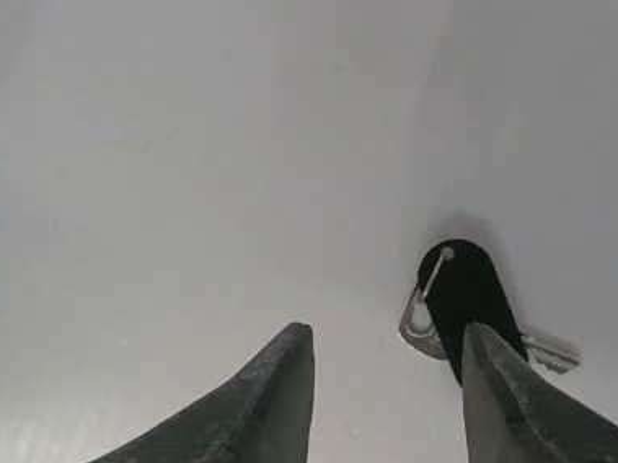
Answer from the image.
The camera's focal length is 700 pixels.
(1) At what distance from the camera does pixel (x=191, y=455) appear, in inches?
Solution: 3.2
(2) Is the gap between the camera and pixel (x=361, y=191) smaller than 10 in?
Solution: yes
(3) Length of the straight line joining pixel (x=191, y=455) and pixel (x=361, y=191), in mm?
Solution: 132
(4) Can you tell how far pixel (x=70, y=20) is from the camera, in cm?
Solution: 21.6
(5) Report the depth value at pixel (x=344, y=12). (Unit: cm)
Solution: 20.4
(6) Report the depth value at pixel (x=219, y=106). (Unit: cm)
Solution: 21.0
